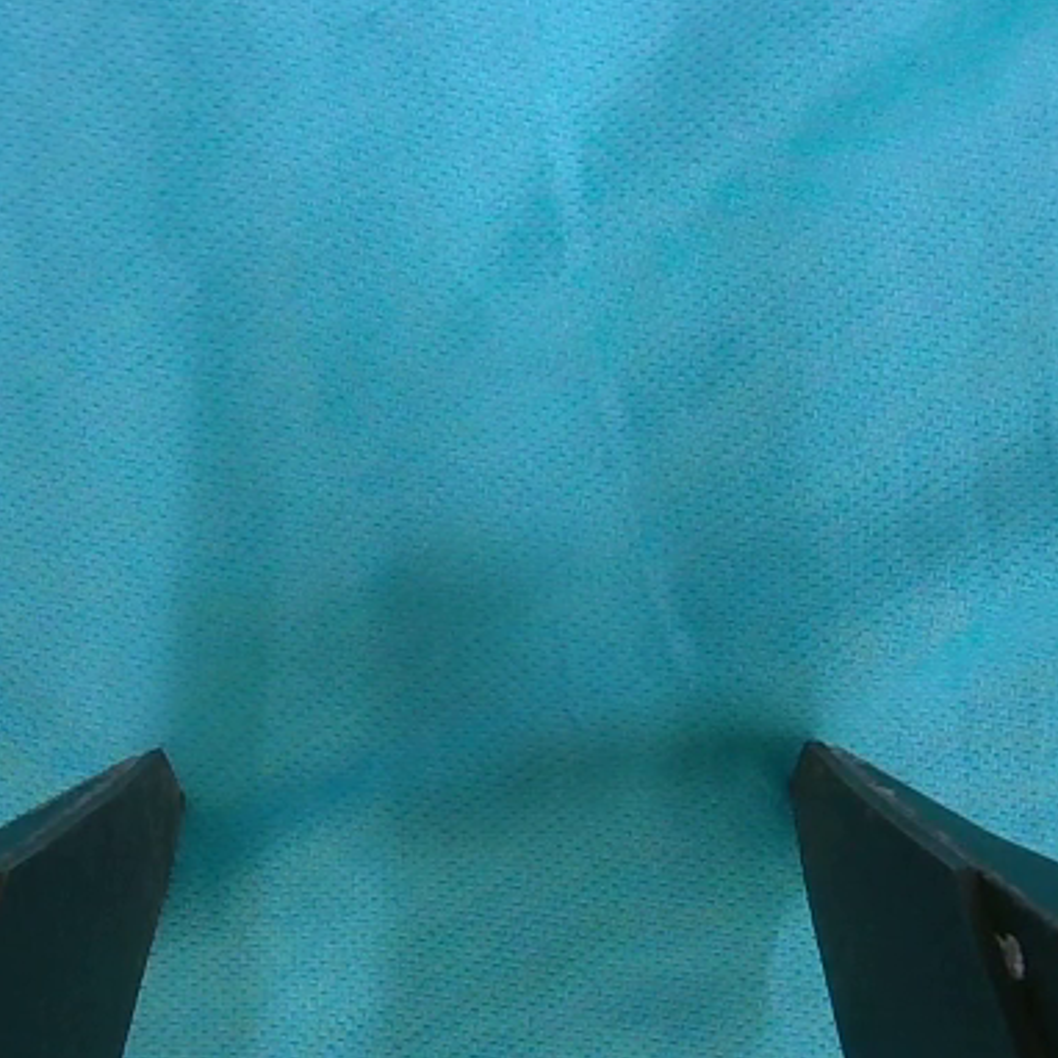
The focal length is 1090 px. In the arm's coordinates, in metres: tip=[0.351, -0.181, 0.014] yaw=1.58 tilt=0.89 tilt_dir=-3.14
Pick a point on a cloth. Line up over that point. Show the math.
Cloth: at (463, 408)
Spot straight below the gripper: (482, 779)
Gap right in the picture ≈ -0.003 m
Gap up in the picture ≈ 0.052 m
Picture right, in the arm's axes = (cos(yaw), sin(yaw)) = (cos(1.58), sin(1.58)) = (-0.009, 1.000)
Picture up, in the arm's axes = (-sin(yaw), cos(yaw)) = (-1.000, -0.009)
Move = gap right × picture right + gap up × picture up = -0.003 × (-0.009, 1.000) + 0.052 × (-1.000, -0.009) = (-0.052, -0.003) m
Target = tip + move = (0.351, -0.181) + (-0.052, -0.003) = (0.299, -0.184) m
Distance to move = √((-0.052)² + (-0.003)²) = 0.052 m
Already lined up (within 0.02 m)? 0.052 ≥ 0.02, so no
